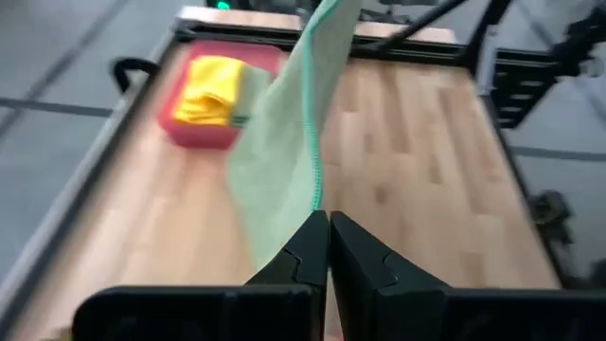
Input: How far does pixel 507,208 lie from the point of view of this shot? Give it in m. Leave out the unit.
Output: 0.514
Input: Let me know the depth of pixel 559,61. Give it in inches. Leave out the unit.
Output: 28.8
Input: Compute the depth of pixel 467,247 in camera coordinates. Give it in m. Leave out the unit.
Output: 0.469
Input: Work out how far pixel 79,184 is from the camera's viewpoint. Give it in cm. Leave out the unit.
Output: 48.3
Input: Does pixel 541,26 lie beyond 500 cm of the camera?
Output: no
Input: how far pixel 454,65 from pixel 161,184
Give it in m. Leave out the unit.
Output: 0.710
